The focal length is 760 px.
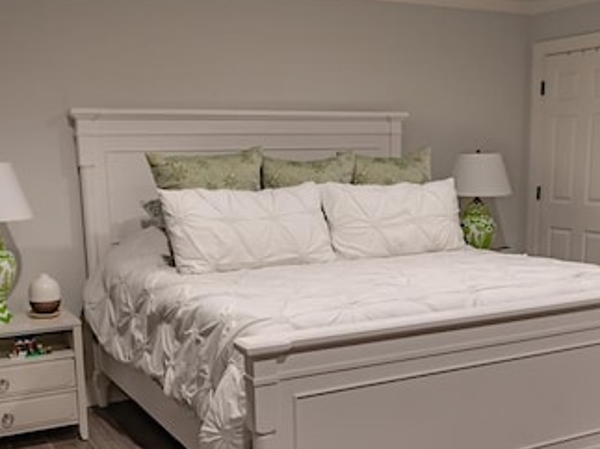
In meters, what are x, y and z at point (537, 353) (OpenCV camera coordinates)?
(0.82, 0.45, 2.60)

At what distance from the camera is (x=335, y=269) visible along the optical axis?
126 inches

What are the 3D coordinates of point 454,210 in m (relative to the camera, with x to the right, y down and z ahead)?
(0.78, -0.07, 3.87)

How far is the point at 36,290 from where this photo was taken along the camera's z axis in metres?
3.45

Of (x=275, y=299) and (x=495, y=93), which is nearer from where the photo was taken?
(x=275, y=299)

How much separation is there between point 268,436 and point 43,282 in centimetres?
175

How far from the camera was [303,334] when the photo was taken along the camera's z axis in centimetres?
214

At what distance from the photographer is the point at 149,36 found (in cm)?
393

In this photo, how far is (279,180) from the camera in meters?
3.75

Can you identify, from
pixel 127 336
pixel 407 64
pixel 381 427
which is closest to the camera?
pixel 381 427

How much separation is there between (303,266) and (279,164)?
27.2 inches

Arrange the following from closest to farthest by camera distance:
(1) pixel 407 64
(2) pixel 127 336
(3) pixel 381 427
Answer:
(3) pixel 381 427
(2) pixel 127 336
(1) pixel 407 64

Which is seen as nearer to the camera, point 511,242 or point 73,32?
point 73,32

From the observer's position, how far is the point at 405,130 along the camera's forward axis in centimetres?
473

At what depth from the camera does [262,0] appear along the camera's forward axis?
165 inches

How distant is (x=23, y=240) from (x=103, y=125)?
2.21ft

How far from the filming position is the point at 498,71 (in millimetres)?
5022

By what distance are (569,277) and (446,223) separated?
3.07 ft

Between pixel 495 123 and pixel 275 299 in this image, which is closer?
pixel 275 299

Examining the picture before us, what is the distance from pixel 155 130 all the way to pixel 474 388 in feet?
7.13

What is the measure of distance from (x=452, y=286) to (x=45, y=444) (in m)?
1.95

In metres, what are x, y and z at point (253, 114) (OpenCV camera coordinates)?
(-0.25, -0.58, 4.13)

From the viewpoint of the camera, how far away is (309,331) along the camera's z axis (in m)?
2.18
